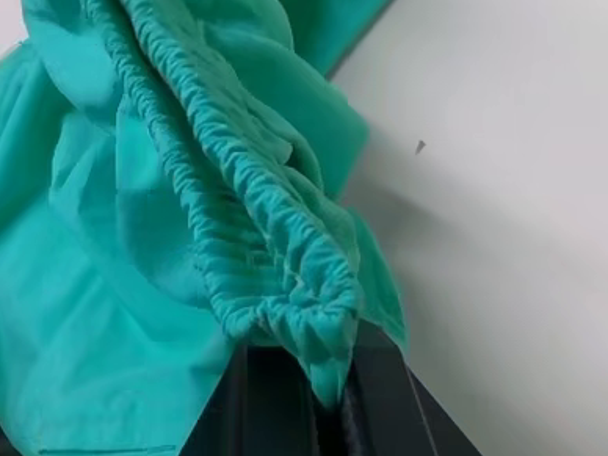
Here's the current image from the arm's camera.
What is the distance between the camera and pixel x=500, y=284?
196mm.
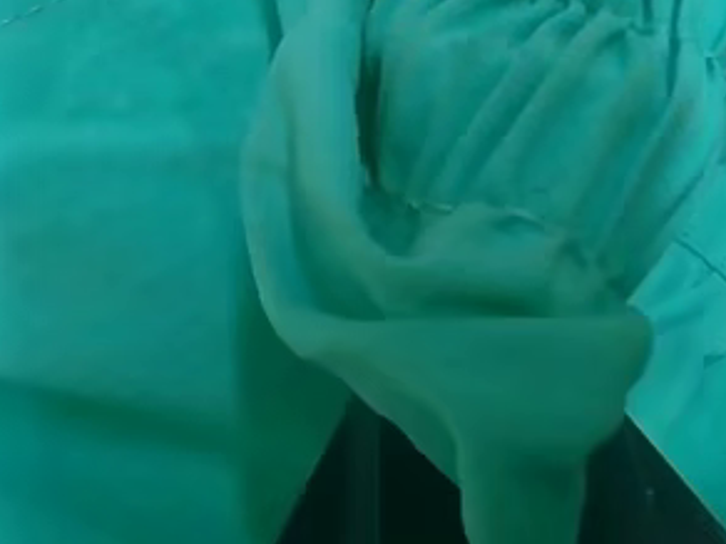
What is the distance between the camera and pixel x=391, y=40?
76mm.
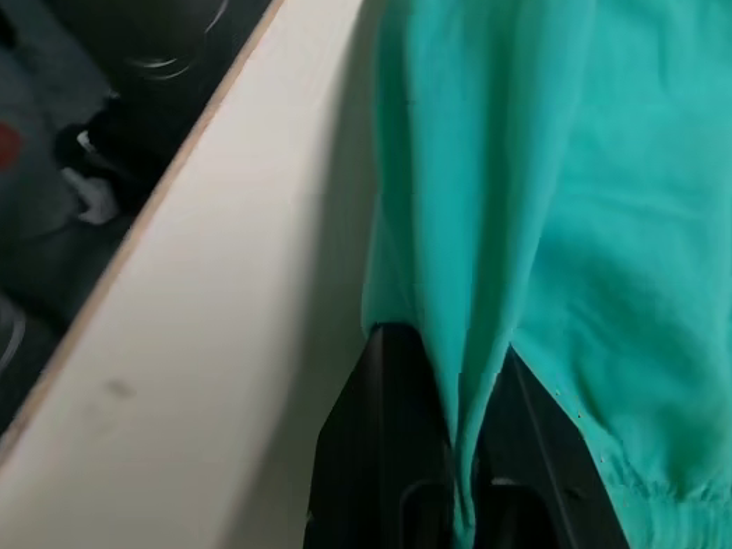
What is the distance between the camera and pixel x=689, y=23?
121mm.
